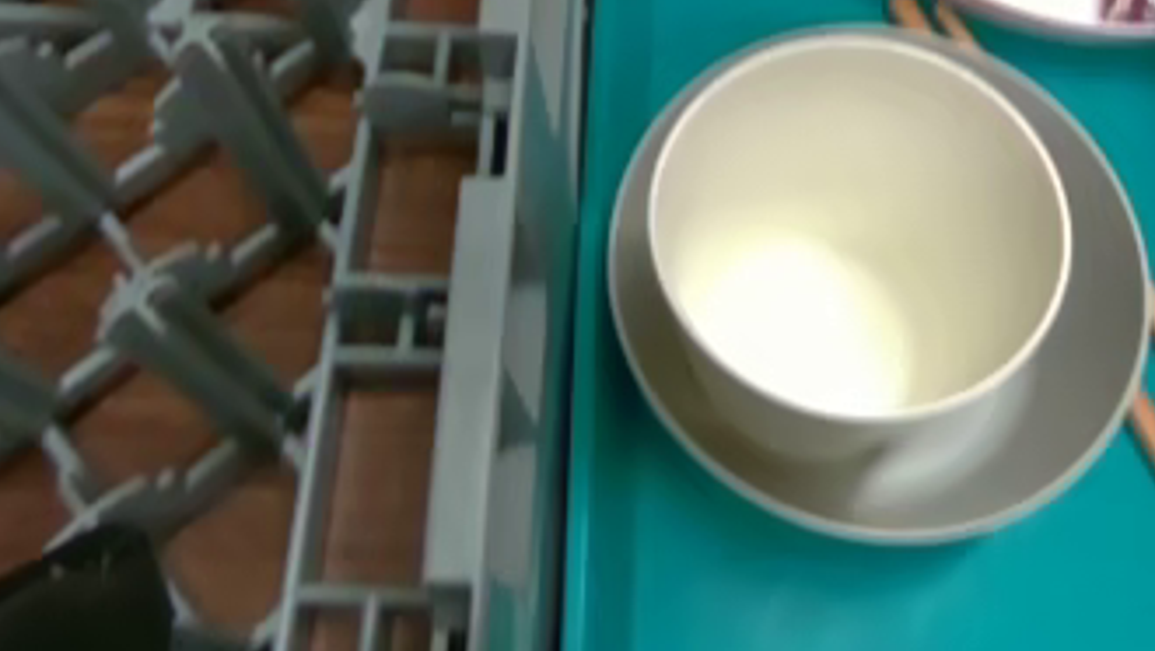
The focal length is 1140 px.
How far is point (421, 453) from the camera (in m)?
0.267
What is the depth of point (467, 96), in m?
0.292
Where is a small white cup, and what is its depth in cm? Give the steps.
Position in the image: (859, 194)
Endpoints: (662, 286), (1063, 189)
Span in the image = sqrt((1063 - 662)^2 + (286 - 189)^2) = 413 px
Real span: about 7.6 cm
Depth = focal length * real span / span in the image = 1140 * 7.6 / 413 = 21.0 cm
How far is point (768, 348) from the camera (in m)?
0.199
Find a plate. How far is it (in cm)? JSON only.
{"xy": [936, 491], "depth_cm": 23.1}
